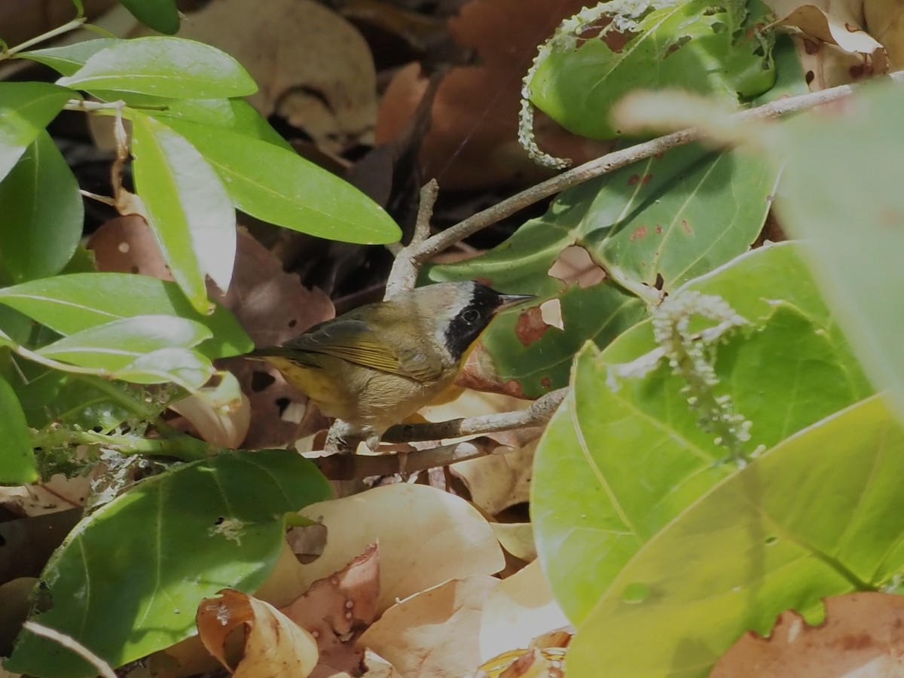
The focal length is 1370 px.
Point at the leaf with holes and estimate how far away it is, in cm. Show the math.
Pixel: (627, 245)
Opposite edges: (485, 334), (762, 161)
Span in pixels = √((762 - 485)² + (334 - 161)²) = 327 px
Actual span ≈ 11.7 cm
Distance from the camera = focal length × actual span / span in pixels = 1370 × 11.7 / 327 = 49.0 cm
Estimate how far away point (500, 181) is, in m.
0.610
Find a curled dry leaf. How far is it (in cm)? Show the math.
Pixel: (404, 538)
Opposite edges: (301, 512), (498, 543)
Span in pixels = √((498 - 301)² + (543 - 512)²) = 199 px
Actual span ≈ 6.2 cm
Distance from the camera = focal length × actual span / span in pixels = 1370 × 6.2 / 199 = 42.7 cm
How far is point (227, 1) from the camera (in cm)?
66.0
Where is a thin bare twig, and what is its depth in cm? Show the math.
Pixel: (438, 433)
Opposite edges: (325, 474), (566, 395)
Span in pixels = √((566 - 325)² + (474 - 395)²) = 254 px
Actual span ≈ 8.5 cm
Distance from the camera = focal length × actual span / span in pixels = 1370 × 8.5 / 254 = 45.8 cm
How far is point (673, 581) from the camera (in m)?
0.318
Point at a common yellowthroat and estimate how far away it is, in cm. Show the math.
Pixel: (389, 352)
Opposite edges: (297, 388), (527, 295)
Span in pixels = √((527 - 297)² + (388 - 295)²) = 248 px
Actual span ≈ 10.3 cm
Distance from the camera = focal length × actual span / span in pixels = 1370 × 10.3 / 248 = 56.9 cm
